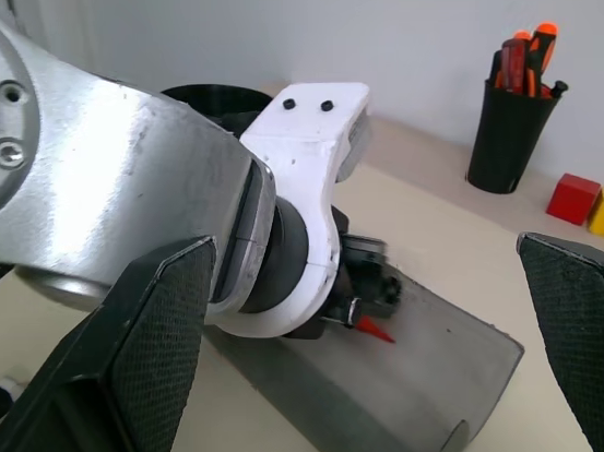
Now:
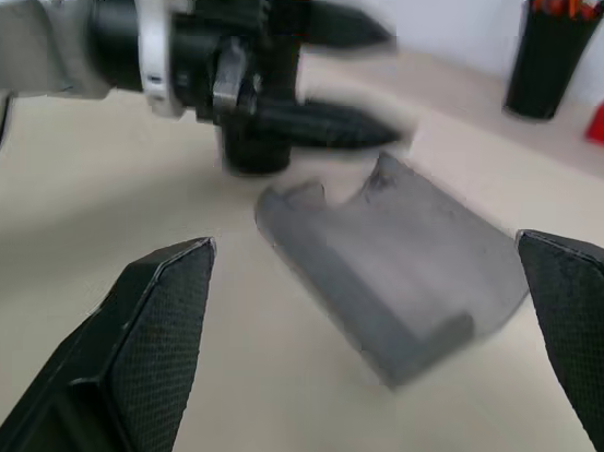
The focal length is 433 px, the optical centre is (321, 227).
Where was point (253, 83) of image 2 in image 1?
moved
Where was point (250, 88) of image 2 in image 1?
moved
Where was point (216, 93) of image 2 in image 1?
moved
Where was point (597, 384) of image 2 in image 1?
on the gripper
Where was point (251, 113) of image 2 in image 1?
moved
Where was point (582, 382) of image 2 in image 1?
on the gripper
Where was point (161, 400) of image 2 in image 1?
on the gripper
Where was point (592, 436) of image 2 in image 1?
on the gripper
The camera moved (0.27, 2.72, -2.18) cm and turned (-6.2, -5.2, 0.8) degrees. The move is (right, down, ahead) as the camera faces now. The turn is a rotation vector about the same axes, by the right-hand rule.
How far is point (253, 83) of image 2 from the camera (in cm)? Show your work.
In image 1: it moved, so can't triangulate
Estimated depth ≈ 20.2 cm
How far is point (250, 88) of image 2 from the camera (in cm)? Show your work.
In image 1: it moved, so can't triangulate
Estimated depth ≈ 20.0 cm
